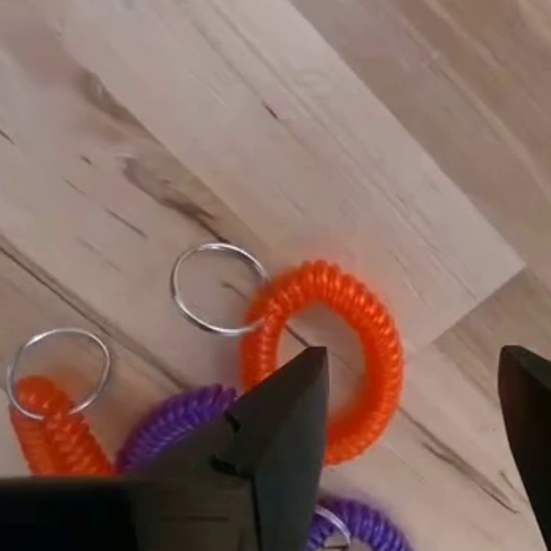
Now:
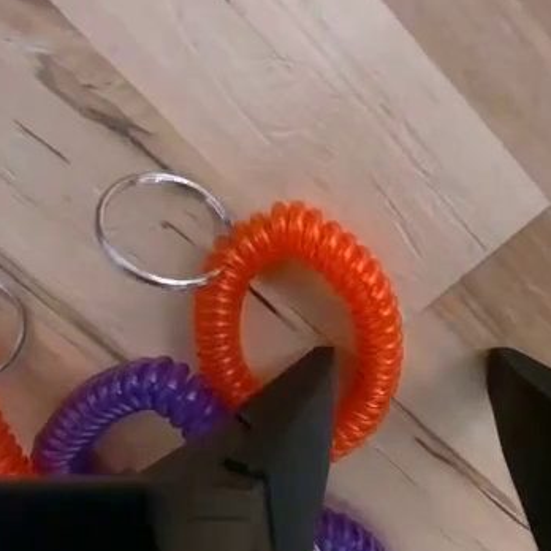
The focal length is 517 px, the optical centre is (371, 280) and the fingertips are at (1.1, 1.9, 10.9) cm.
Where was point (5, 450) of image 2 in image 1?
[100, 466]
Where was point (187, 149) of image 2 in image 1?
[242, 227]
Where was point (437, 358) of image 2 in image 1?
[439, 380]
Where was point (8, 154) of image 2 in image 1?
[98, 232]
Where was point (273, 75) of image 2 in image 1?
[310, 171]
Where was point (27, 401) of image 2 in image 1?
[112, 425]
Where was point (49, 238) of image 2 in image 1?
[132, 297]
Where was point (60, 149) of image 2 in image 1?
[141, 228]
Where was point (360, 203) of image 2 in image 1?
[378, 267]
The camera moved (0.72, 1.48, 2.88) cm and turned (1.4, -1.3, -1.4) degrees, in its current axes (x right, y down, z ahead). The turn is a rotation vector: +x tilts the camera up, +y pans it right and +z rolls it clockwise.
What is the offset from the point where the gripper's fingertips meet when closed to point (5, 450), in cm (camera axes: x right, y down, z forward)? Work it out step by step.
In image 1: (100, 466)
Lens distortion: small
Without the rotation = (100, 466) rotated by (-1.4, 1.3, 1.4) degrees = (108, 472)
Parallax in x = 108 - 5 = 103 px
Pixels from centre = 108 - 371 = -263 px
Depth = (focal length * move right - pixels from centre * move ahead) / parallax = (517 * 0.72 - (-263) * 2.88) / 103 = (372.24 - (-757.44)) / 103 = 1129.68 / 103 = 11.0 cm
Right of the camera = (x - centre x) * depth / focal length = (5 - 371) * 11.0 / 517 = -7.8 cm
Down from the camera = (y - centre y) * depth / focal length = (450 - 280) * 11.0 / 517 = 3.6 cm
From the fingertips = (right, down, depth) - fingertips = (-7.8, 3.6, 11.0) - (1.1, 1.9, 10.9) = (-8.9, 1.7, 0.1) cm
Between the fingers? no
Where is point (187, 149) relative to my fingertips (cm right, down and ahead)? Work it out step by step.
In image 1: (242, 227)
Lens distortion: small
Without the rotation = (242, 227) rotated by (-1.4, 1.3, 1.4) degrees = (256, 237)
Parallax in y = 237 - 149 = 88 px
Pixels from centre = 237 - 280 = -43 px
Depth = (focal length * move down - pixels from centre * move ahead) / parallax = (517 * 1.48 - (-43) * 2.88) / 88 = (765.16 - (-123.84)) / 88 = 889 / 88 = 10.1 cm
Right of the camera = (x - centre x) * depth / focal length = (187 - 371) * 10.1 / 517 = -3.6 cm
Down from the camera = (y - centre y) * depth / focal length = (149 - 280) * 10.1 / 517 = -2.6 cm
From the fingertips = (right, down, depth) - fingertips = (-3.6, -2.6, 10.1) - (1.1, 1.9, 10.9) = (-4.7, -4.5, -0.8) cm
Between the fingers? no
